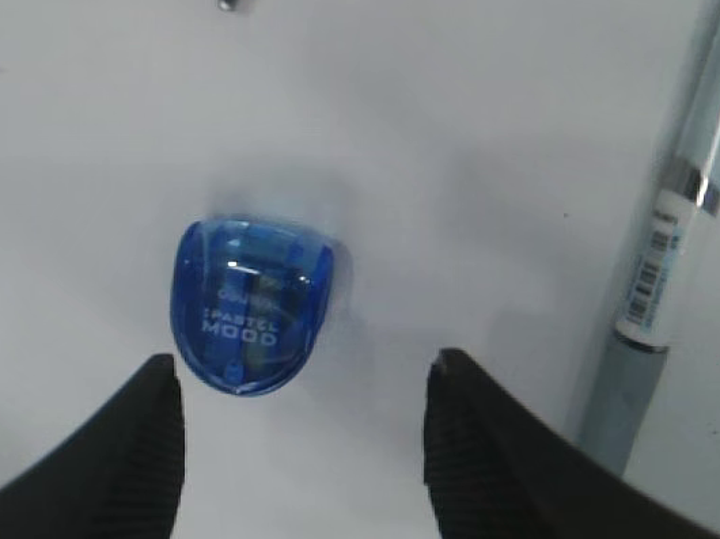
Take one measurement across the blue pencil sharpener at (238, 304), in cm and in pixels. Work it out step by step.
True span: about 3.6 cm
Edges: (170, 297), (325, 315)
Apparent span = sqrt((325 - 170)^2 + (315 - 297)^2) = 156 px
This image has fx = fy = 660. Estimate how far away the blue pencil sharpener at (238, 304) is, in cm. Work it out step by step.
Distance from the camera = focal length * true span / apparent span = 660 * 3.6 / 156 = 15.2 cm
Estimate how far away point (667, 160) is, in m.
0.144
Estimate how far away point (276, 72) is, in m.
0.158
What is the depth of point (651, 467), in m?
0.166
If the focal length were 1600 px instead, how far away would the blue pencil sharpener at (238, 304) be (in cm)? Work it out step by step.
Distance from the camera = focal length * true span / apparent span = 1600 * 3.6 / 156 = 36.9 cm
